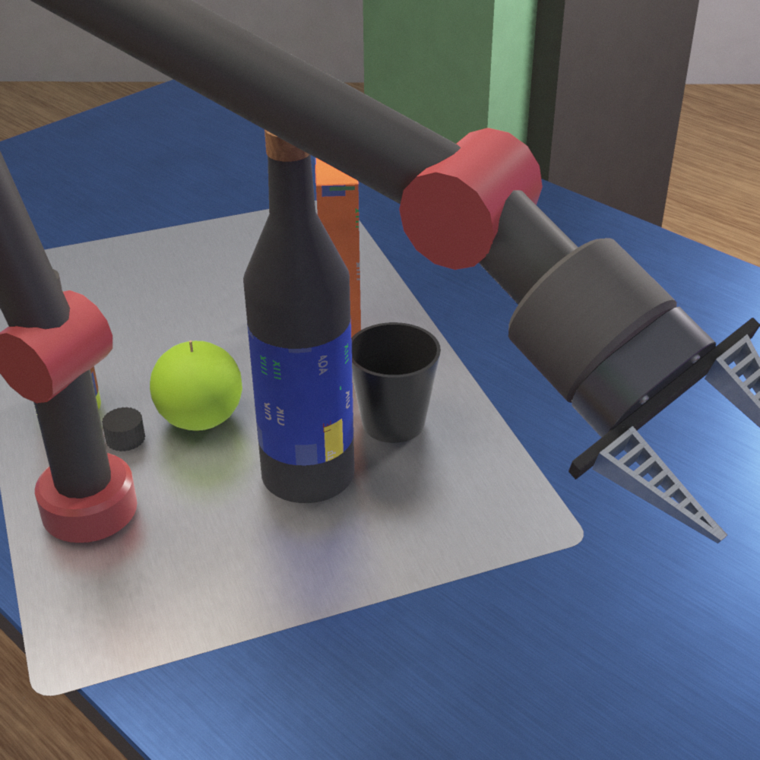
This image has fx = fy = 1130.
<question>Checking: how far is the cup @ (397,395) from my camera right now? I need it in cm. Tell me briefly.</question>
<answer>Looks like 90.8 cm.</answer>
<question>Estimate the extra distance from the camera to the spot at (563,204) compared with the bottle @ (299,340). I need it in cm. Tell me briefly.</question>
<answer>The gap is 48.0 cm.</answer>
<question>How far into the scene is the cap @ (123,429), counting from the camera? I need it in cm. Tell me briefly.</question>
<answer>It's about 93.3 cm away.</answer>
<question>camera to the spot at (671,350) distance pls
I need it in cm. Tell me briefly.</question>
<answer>Estimated at 54.7 cm.</answer>
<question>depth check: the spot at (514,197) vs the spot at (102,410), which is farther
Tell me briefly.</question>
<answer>Probably the spot at (102,410).</answer>
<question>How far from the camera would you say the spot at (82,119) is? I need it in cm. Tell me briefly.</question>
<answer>Somewhere near 146.2 cm.</answer>
